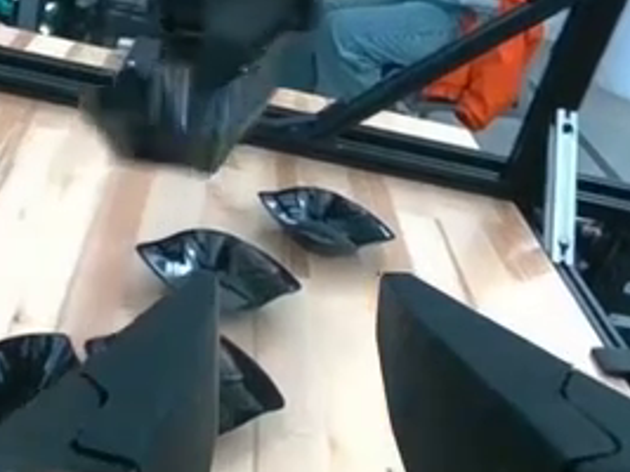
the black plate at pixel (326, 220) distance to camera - 61.6 cm
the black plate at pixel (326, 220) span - 9.7 cm
